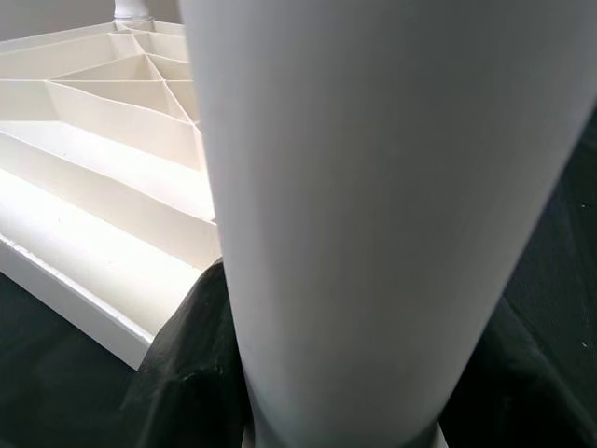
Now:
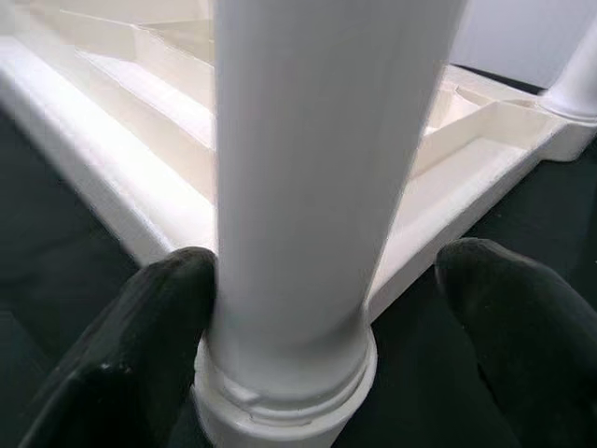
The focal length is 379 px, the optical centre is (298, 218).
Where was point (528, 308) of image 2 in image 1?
on the gripper
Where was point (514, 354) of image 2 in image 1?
on the gripper
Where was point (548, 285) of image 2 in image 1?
on the gripper
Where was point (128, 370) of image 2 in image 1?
on the gripper
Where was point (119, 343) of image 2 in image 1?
on the gripper
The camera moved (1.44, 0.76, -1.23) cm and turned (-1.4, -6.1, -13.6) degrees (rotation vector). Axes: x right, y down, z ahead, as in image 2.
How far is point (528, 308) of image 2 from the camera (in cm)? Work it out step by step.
In image 1: it moves with the camera, so can't triangulate
Depth by eye ~ 6.8 cm
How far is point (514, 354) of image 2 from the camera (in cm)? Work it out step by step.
In image 1: it moves with the camera, so can't triangulate
Depth by eye ~ 6.8 cm
